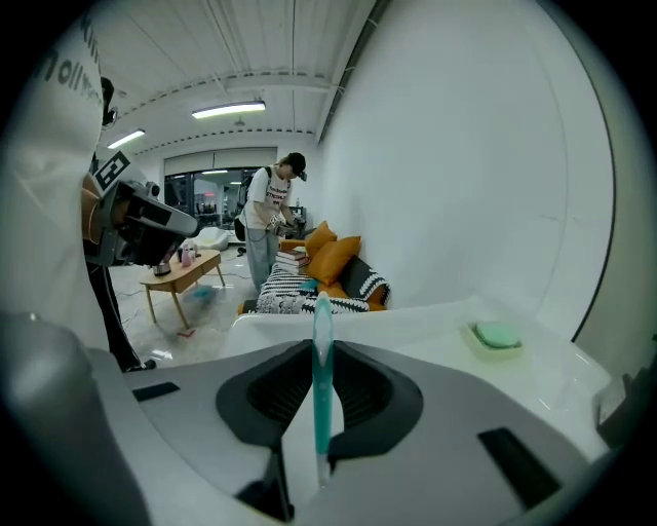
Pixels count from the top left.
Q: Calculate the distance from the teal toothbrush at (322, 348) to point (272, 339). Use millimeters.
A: 97 millimetres
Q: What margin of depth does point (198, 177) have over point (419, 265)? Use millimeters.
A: 2685 millimetres
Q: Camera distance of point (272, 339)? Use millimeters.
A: 172 millimetres
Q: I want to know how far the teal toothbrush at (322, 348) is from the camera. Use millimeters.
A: 103 millimetres
